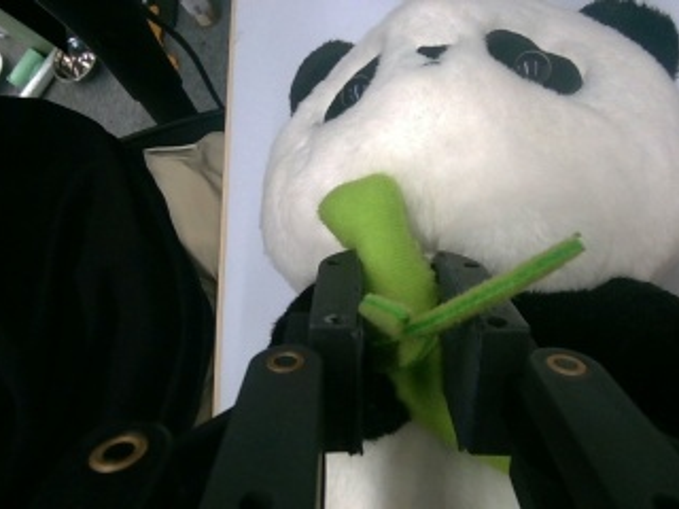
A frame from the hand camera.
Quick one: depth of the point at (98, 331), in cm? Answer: 30.2 cm
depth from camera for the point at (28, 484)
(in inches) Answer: 10.5 in
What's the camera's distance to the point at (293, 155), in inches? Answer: 4.9 in
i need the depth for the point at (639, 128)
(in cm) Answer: 11.2 cm
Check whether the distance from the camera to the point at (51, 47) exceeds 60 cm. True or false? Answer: true
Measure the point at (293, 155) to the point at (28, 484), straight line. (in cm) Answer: 27.1 cm
